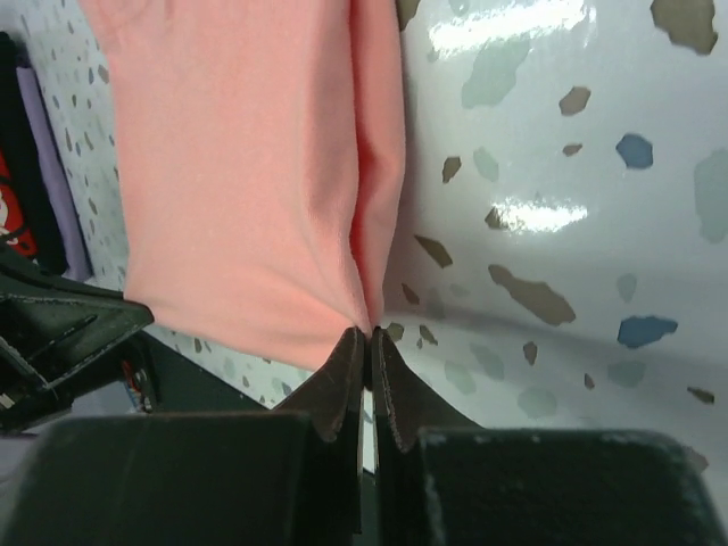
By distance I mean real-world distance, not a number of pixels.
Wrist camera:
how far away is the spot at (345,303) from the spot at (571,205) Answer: 0.079 metres
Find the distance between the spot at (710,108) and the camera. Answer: 0.099 metres
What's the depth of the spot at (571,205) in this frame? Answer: 0.127 metres
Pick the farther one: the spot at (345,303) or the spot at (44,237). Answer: The spot at (44,237)
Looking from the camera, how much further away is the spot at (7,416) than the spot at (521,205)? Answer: 0.279 metres
